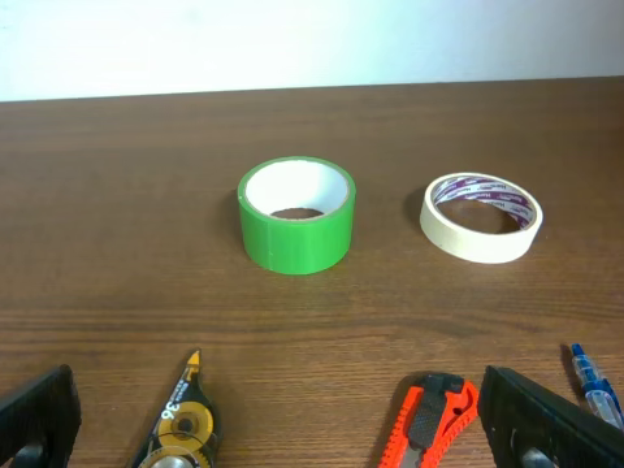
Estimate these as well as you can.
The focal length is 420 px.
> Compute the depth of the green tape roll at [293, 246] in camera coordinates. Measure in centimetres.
About 30.3 centimetres.
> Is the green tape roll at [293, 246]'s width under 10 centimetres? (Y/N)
Y
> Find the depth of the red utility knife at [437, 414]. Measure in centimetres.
Estimated at 22.6 centimetres.
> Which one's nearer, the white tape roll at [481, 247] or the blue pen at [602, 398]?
The nearer one is the blue pen.
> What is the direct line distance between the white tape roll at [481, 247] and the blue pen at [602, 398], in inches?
They're about 4.8 inches apart.
